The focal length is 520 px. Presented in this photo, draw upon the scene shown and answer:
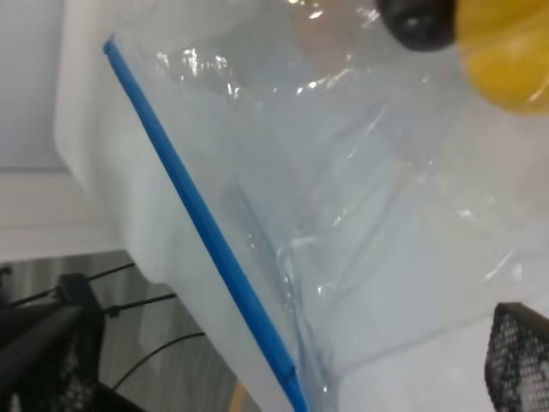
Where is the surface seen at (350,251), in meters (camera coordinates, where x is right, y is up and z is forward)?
(0.047, -0.026, 0.314)

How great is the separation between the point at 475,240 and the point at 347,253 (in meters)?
0.09

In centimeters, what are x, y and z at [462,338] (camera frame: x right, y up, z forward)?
(9.2, -6.3, 25.3)

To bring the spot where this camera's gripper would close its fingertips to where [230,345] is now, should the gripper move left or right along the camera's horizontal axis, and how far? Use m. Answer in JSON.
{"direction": "left", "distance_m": 0.039}

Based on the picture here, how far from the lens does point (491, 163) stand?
0.24m

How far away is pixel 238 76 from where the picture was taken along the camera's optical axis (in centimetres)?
41.1

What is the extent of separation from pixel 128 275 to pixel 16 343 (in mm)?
2061

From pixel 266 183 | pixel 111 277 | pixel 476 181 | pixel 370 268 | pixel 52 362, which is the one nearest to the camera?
pixel 52 362

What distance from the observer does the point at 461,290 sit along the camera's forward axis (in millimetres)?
253

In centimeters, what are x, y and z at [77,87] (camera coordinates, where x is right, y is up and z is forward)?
(-28.0, 17.5, 74.9)

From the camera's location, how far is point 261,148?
1.268 feet

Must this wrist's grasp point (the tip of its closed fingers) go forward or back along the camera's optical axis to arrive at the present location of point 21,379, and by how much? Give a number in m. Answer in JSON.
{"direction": "back", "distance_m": 0.031}

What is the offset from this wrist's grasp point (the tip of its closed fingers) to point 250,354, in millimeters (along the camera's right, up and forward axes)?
(-21, -81, 281)

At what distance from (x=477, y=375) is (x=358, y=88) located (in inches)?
6.62

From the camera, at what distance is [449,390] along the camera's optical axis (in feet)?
0.85

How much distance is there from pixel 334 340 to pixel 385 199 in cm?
9.7

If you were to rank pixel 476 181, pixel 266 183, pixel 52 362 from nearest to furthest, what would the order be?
pixel 52 362 < pixel 476 181 < pixel 266 183

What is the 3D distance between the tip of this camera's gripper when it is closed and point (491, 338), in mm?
45

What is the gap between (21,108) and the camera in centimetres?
84.9

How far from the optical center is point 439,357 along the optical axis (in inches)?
10.41

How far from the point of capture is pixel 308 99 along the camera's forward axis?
344 millimetres

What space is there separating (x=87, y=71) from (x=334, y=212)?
1.707 feet

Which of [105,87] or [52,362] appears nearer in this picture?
[52,362]

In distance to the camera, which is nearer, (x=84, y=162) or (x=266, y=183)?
(x=266, y=183)

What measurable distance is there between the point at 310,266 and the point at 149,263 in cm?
26.3

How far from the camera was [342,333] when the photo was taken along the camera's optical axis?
1.049ft

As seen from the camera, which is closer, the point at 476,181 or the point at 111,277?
the point at 476,181
